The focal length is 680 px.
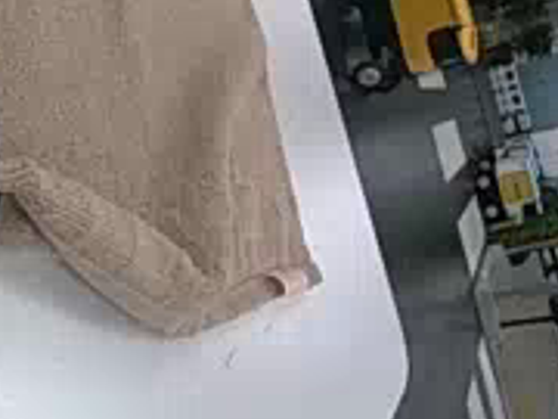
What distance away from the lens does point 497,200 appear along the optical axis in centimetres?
884.3

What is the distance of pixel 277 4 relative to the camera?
1.819 feet

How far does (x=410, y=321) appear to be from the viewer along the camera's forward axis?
13.712 feet

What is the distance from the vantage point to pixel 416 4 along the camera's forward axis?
3894 mm

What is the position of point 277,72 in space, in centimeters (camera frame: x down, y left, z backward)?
(-10.7, 0.2, -52.1)

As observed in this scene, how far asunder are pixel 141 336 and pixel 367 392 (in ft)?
0.85

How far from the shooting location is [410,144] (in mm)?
5529

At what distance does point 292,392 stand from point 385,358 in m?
0.18

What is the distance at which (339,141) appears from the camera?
0.61 m

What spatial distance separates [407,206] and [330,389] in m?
4.43

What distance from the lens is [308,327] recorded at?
46.7 cm

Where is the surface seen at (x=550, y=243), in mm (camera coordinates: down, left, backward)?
(390, -3199, -8319)

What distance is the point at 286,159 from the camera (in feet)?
1.61

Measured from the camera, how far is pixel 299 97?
548 mm

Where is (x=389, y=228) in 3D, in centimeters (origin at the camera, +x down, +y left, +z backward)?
(10.6, -65.6, -418.3)
